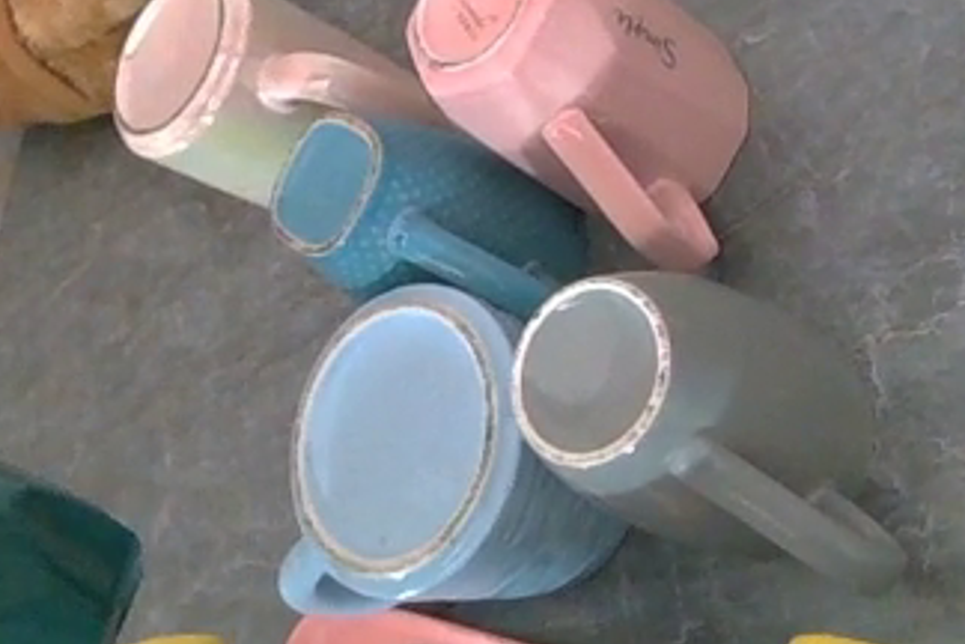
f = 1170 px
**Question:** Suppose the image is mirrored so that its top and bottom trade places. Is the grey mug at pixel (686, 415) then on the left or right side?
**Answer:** right

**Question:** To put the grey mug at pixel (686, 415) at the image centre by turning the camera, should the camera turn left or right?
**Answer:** right

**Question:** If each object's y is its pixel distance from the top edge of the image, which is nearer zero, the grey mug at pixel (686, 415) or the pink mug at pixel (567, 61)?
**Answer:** the pink mug

